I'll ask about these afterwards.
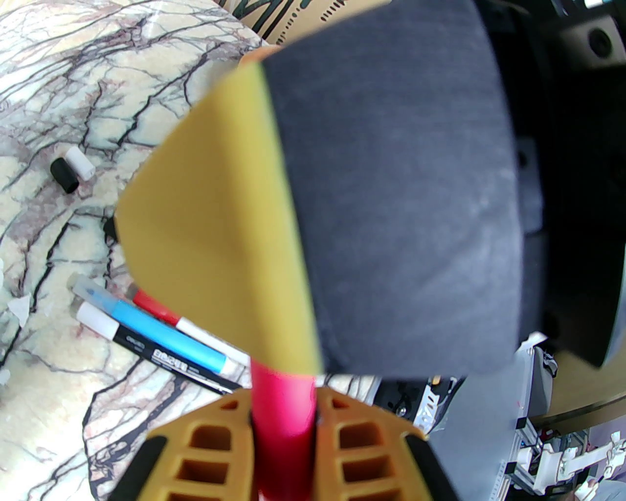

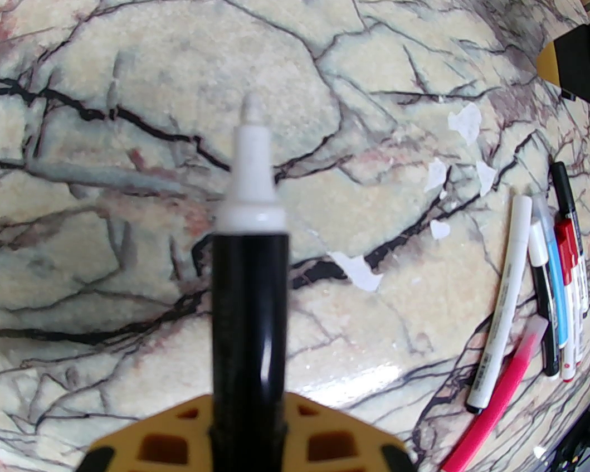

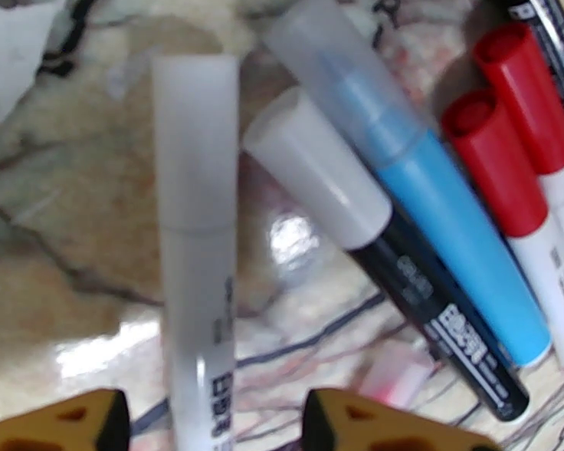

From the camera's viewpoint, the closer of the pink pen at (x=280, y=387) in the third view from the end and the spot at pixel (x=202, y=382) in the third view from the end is the pink pen at (x=280, y=387) in the third view from the end.
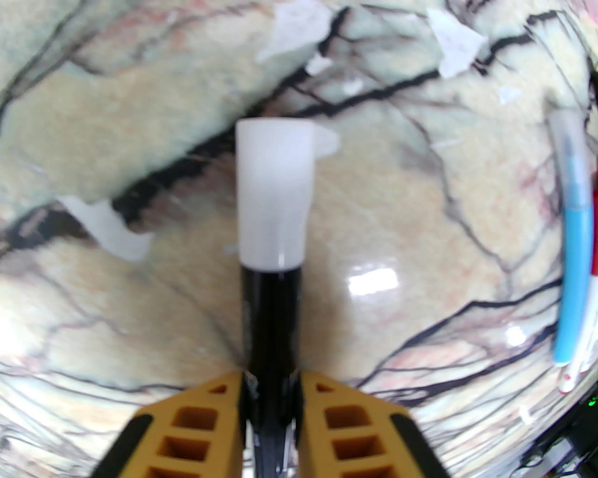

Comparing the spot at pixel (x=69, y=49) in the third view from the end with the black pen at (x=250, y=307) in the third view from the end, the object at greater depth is the spot at pixel (x=69, y=49) in the third view from the end.
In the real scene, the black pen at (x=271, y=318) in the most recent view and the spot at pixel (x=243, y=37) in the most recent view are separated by 6.7 cm, point to point.
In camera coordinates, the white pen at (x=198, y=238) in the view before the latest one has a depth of 9.1 cm.
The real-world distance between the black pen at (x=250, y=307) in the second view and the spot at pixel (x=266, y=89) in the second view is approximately 13.0 cm.
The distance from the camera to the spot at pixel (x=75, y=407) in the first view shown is 16.9 cm.
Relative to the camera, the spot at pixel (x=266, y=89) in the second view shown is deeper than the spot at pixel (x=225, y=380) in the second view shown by 10.4 cm.
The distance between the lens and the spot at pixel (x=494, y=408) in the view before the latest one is 14.6 cm.
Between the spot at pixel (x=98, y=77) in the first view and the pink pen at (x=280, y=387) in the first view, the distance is 36.4 cm.
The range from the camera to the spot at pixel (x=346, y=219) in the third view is 10.1 cm.
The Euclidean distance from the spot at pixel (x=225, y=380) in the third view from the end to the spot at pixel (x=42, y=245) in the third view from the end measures 11.7 cm.
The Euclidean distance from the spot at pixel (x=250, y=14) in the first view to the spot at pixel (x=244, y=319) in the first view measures 63.8 cm.
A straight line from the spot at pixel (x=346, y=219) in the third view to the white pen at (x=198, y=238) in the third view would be 3.0 cm long.
